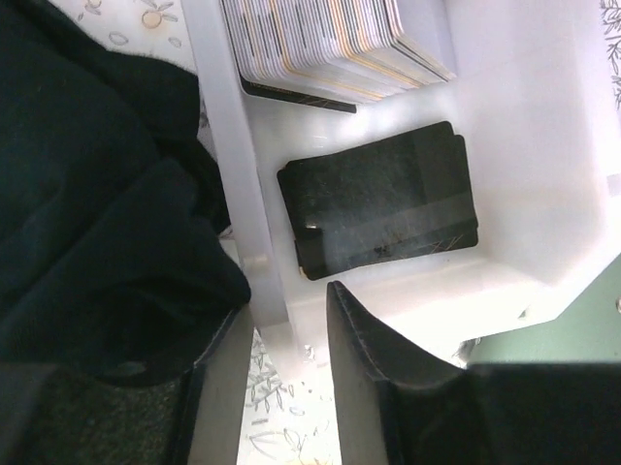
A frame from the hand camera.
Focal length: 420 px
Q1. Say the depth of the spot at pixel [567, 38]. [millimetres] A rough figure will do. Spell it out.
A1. One hundred forty-two millimetres.

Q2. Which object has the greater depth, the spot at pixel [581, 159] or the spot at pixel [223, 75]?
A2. The spot at pixel [581, 159].

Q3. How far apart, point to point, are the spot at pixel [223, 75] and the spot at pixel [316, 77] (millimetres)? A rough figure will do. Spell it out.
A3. Thirty-three millimetres.

